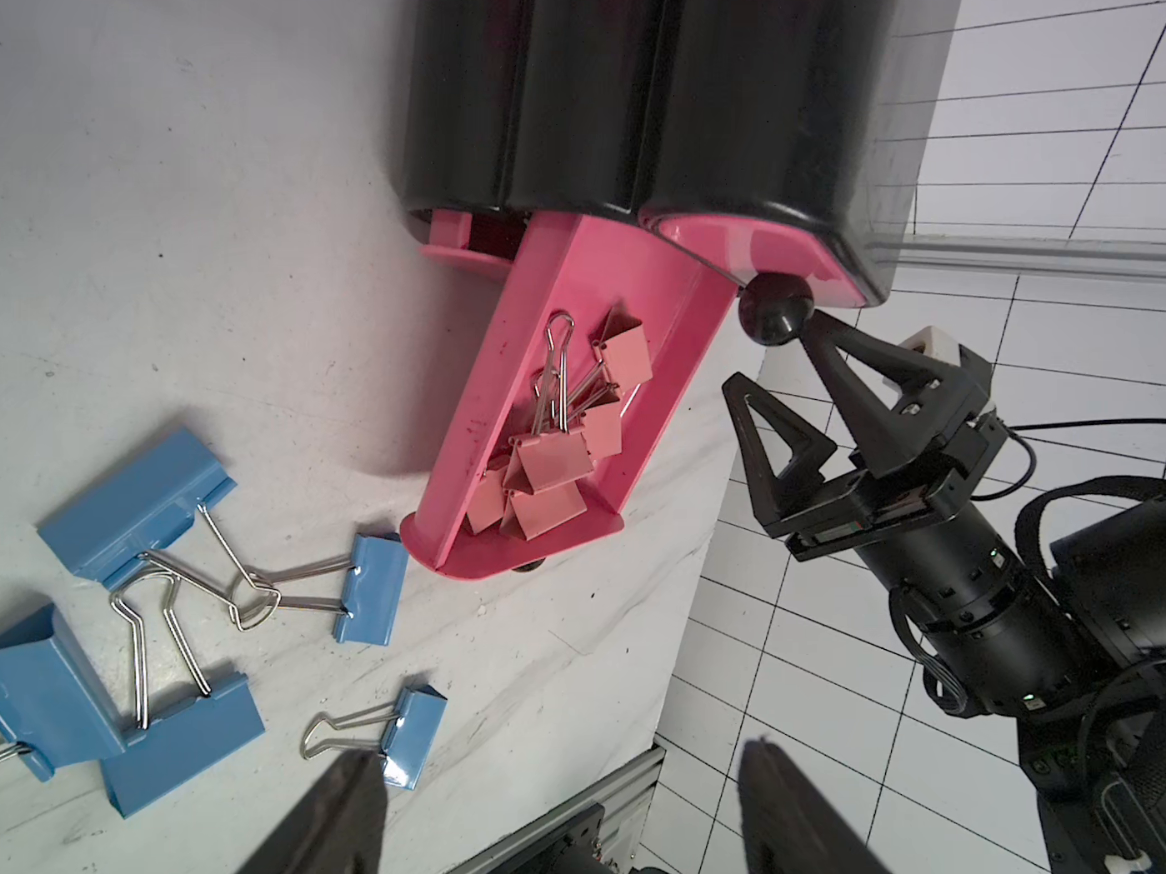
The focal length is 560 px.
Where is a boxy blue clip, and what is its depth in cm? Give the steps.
Pixel: (131, 515)
Edges: (110, 475), (167, 545)
Size in pixels = sqrt((167 - 110)**2 + (545 - 475)**2) = 90 px
Physical size ~ 2.9 cm
Distance = focal length * physical size / size in pixels = 560 * 2.9 / 90 = 18.0 cm
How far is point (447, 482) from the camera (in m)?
0.245
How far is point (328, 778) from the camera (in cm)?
8.4
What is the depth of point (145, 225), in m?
0.182
